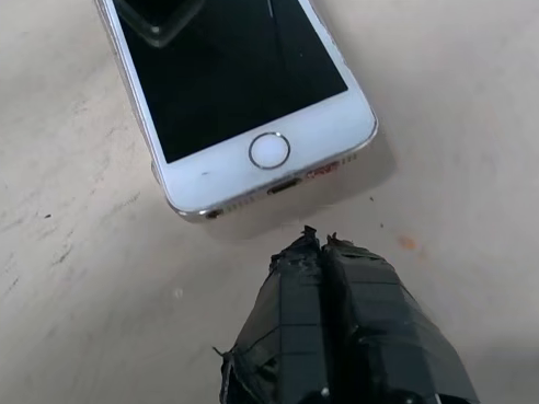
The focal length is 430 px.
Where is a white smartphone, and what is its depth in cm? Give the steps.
Pixel: (251, 106)
Edge pixels: (130, 98), (320, 21)
Span in the image = √((320 − 130)² + (98 − 21)²) = 205 px
Actual span ≈ 5.7 cm
Depth = focal length × actual span ÷ span in the image = 430 × 5.7 ÷ 205 = 12.0 cm
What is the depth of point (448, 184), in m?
0.115
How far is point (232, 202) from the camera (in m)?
0.107
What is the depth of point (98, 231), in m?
0.121
